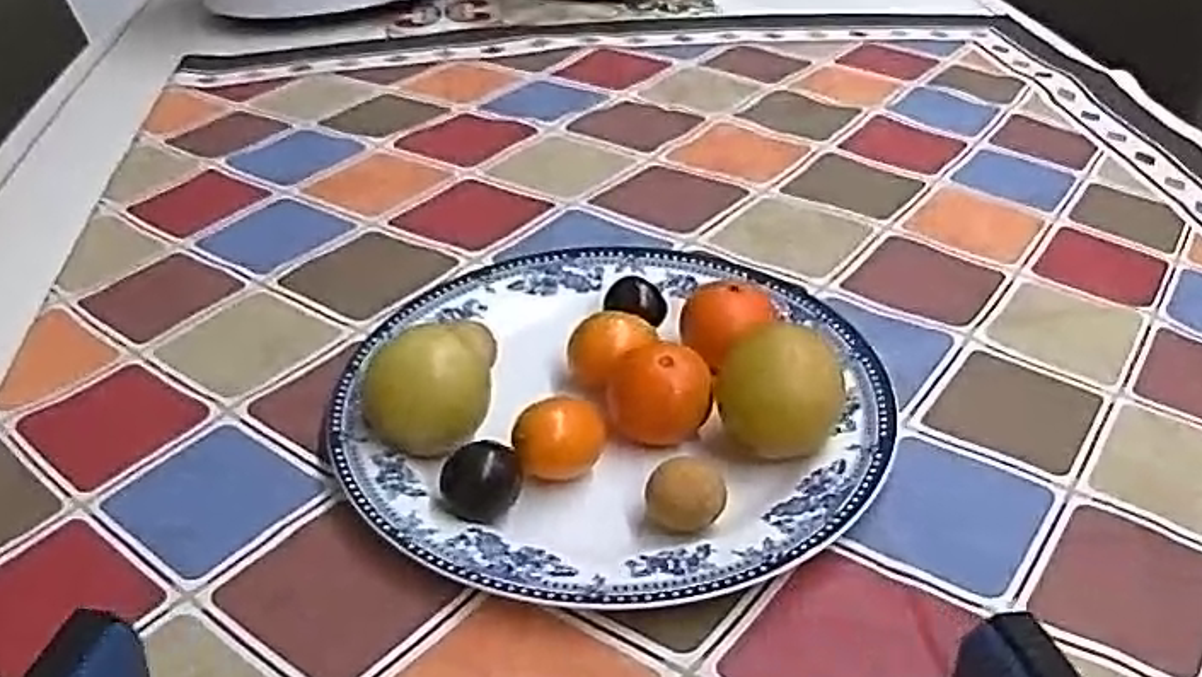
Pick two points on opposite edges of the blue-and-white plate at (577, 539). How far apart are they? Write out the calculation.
Physical span ≈ 21.8 cm
Edges: (326, 448), (895, 408)
Span in the image = √((895 - 326)² + (448 - 408)²) = 570 px
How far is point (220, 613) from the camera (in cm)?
33.5
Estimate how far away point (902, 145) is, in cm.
63.1
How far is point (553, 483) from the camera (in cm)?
38.0
